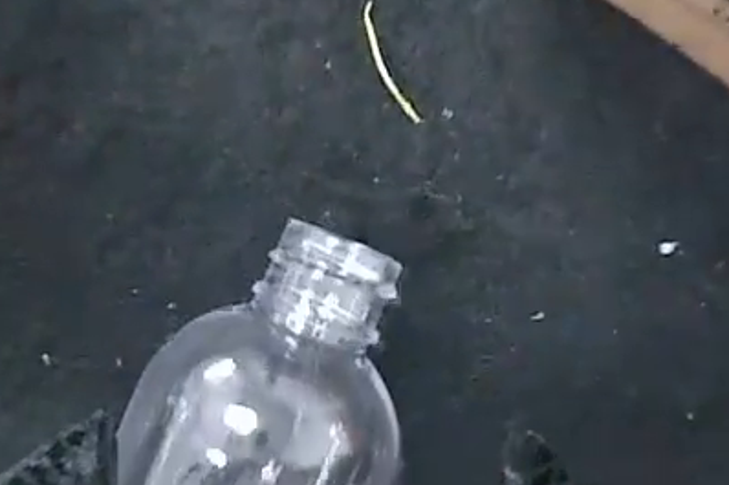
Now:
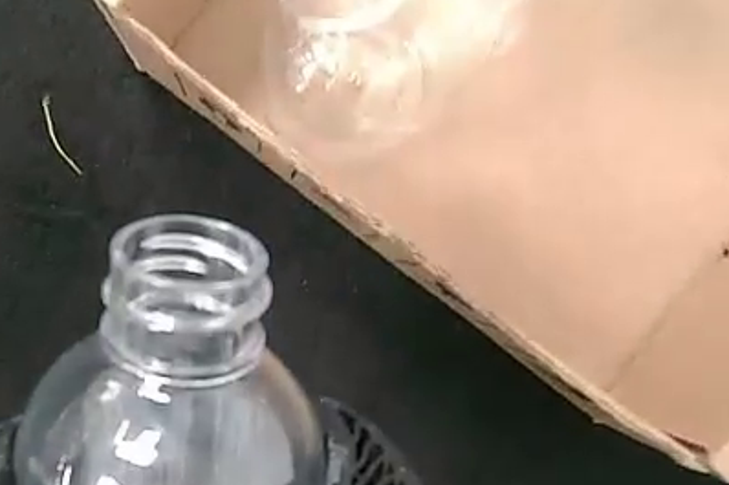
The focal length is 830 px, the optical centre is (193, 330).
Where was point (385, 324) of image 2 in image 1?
out of view
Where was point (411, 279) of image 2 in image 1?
out of view
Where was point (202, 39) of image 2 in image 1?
out of view
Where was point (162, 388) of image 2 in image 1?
moved
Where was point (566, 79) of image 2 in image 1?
out of view
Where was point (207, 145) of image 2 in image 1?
[638, 62]
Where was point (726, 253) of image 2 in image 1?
out of view
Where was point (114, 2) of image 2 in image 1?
out of view
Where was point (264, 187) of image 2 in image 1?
out of view
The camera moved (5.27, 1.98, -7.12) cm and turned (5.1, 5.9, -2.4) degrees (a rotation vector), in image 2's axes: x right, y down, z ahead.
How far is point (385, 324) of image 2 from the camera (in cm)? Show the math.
Same point in image 1: out of view, so can't triangulate
Depth by eye ~ 20.9 cm
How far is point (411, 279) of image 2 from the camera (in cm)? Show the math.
Same point in image 1: out of view, so can't triangulate
Depth by eye ~ 20.8 cm
